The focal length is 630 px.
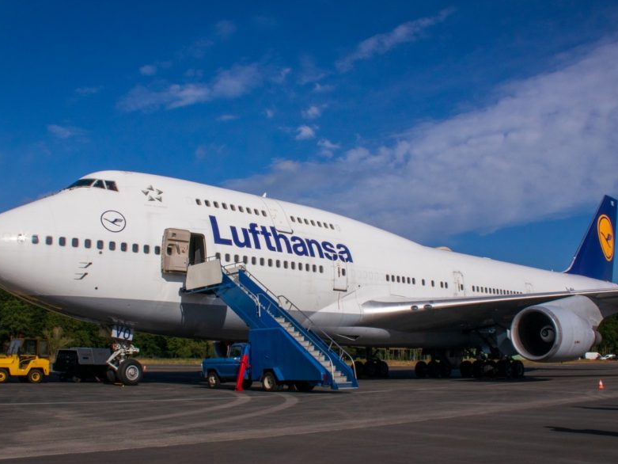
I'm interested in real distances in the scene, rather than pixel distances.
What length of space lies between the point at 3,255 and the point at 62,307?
195 centimetres

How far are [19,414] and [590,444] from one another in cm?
820

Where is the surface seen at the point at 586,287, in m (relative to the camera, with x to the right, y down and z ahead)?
(14.99, 3.03, 34.75)

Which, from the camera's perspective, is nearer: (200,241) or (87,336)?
(200,241)

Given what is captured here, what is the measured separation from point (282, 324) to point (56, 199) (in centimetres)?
658

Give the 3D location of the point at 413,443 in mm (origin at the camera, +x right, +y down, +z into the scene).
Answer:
(1211, 2451, 7352)

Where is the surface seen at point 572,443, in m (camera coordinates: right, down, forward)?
(3.06, 2.46, 7.44)

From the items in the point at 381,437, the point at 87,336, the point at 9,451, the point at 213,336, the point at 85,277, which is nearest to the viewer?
the point at 9,451

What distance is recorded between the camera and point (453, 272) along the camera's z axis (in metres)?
26.2

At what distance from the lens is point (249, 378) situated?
1644 cm

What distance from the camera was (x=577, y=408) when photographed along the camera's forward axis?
11.9 meters

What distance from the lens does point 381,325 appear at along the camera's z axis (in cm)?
2181

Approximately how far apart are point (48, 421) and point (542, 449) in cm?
665

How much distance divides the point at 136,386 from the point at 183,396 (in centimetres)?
335

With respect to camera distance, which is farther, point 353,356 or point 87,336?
point 87,336

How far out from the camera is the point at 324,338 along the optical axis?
21290 mm

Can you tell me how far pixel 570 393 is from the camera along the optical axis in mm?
16053

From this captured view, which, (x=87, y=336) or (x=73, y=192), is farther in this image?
(x=87, y=336)

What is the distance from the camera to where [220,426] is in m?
8.77

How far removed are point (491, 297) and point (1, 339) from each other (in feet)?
220

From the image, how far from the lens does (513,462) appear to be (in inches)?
242

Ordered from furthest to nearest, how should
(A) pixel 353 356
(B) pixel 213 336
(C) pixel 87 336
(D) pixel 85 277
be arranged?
(C) pixel 87 336, (A) pixel 353 356, (B) pixel 213 336, (D) pixel 85 277

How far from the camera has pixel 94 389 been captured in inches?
603
